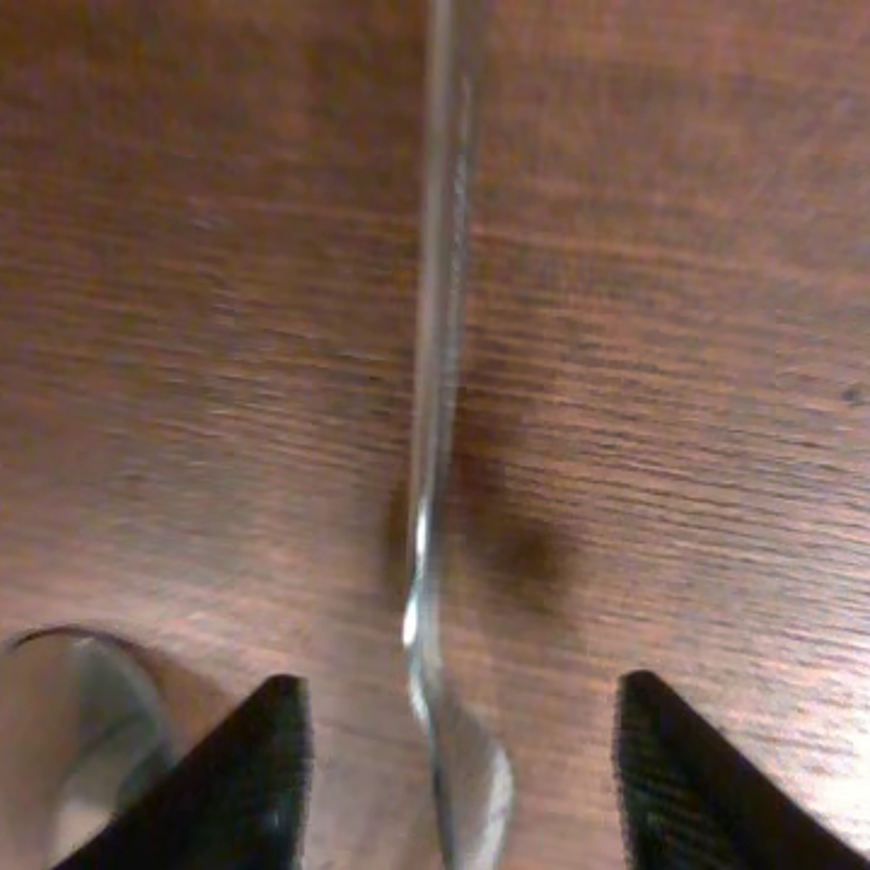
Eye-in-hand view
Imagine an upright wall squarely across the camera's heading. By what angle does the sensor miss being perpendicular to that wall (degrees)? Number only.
17
